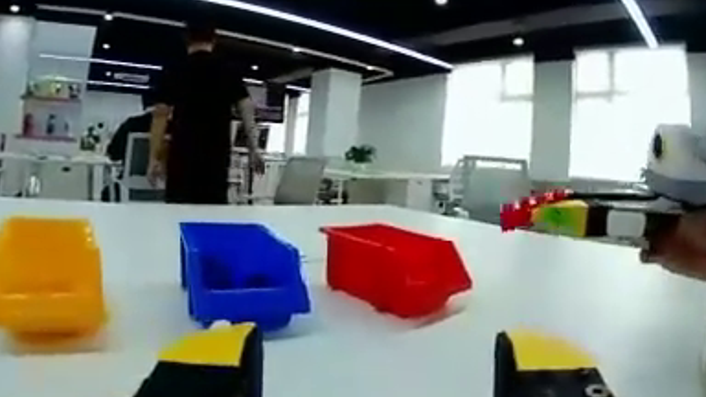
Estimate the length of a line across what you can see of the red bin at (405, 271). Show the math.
Physical span ≈ 18.7 cm
Opposite edges: (327, 254), (468, 289)
Span in pixels = sqrt((468 - 327)^2 + (289 - 254)^2) = 145 px
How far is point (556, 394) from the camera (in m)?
0.06
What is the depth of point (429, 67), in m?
5.75
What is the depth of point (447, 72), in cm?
568.6
